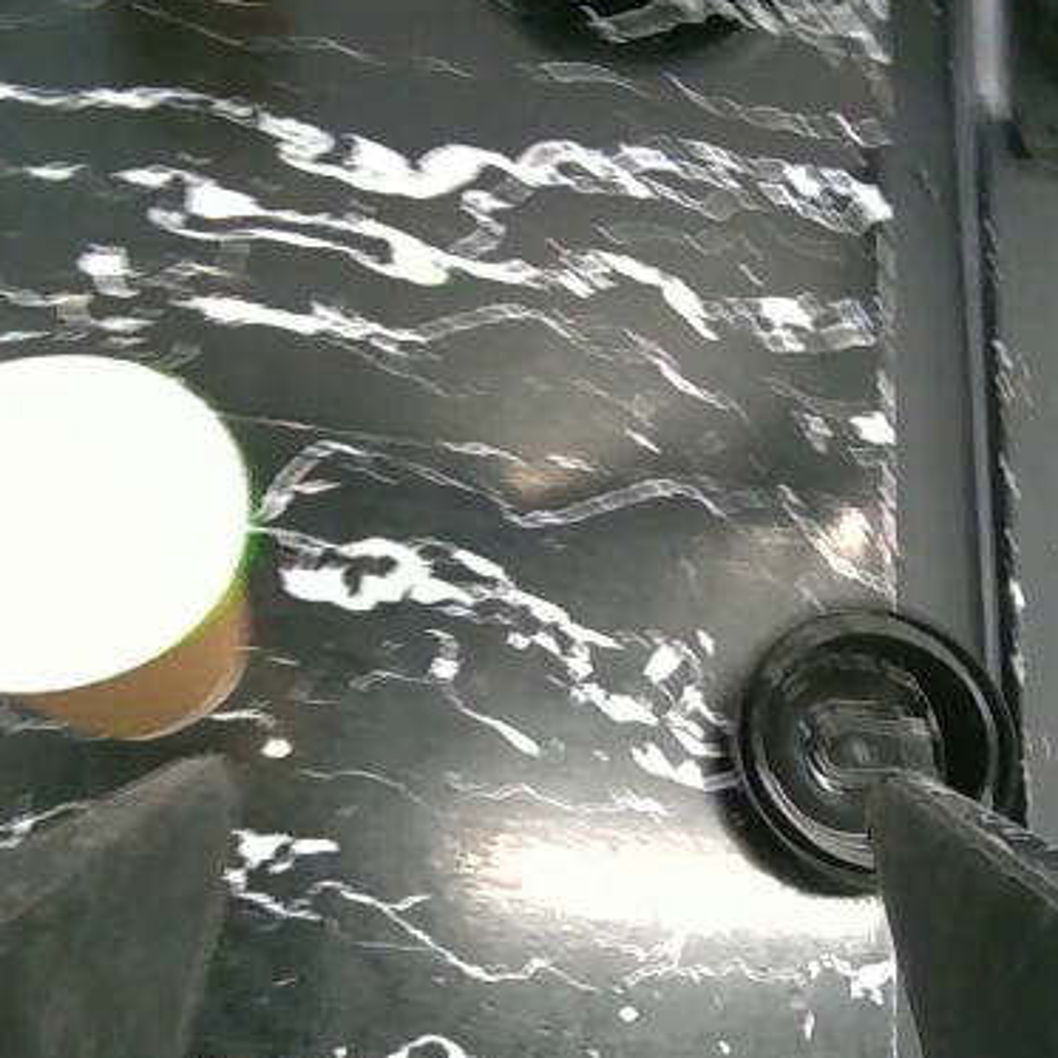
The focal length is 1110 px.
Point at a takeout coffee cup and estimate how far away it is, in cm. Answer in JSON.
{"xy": [41, 534], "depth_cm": 25.7}
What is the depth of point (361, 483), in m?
0.375
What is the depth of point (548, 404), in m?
0.392
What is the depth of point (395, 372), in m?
0.391
